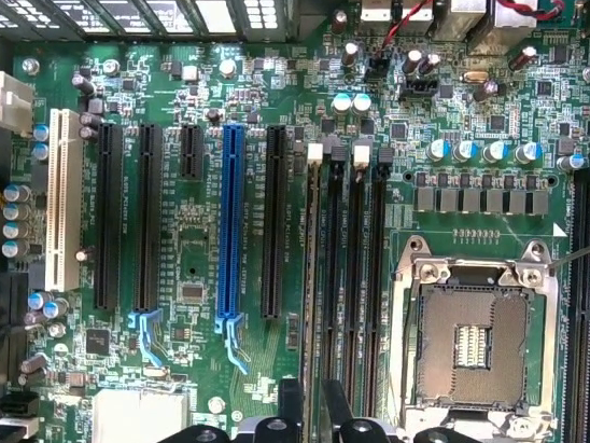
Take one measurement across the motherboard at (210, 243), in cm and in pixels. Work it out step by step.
Real size ≈ 27.2 cm
Opposite edges: (5, 252), (571, 229)
Size in the image = √((571 − 5)² + (252 − 229)²) = 566 px
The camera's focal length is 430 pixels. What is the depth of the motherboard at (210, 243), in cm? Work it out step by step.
Distance = focal length × real size ÷ size in the image = 430 × 27.2 ÷ 566 = 20.7 cm
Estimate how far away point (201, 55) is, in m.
0.21
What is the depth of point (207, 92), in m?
0.21
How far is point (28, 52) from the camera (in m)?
0.21
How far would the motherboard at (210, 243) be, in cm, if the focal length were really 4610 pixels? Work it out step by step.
Distance = focal length × real size ÷ size in the image = 4610 × 27.2 ÷ 566 = 221.5 cm
